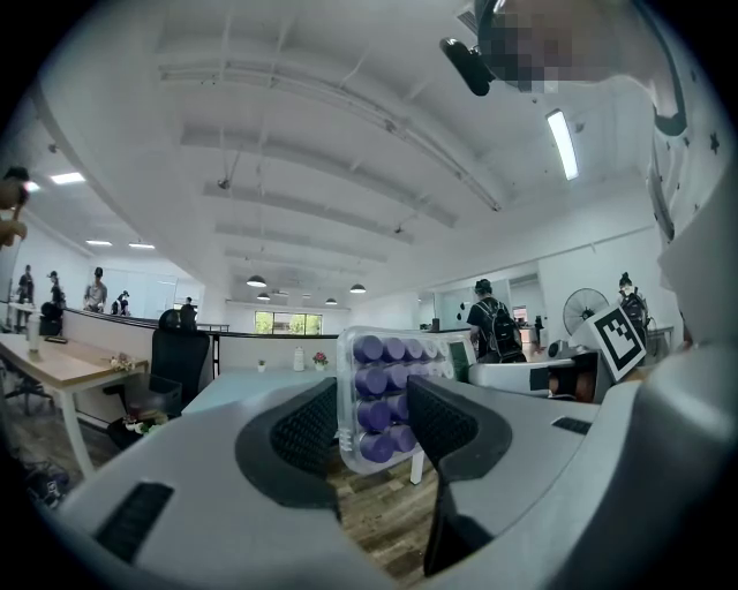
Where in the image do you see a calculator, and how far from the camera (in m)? not in frame
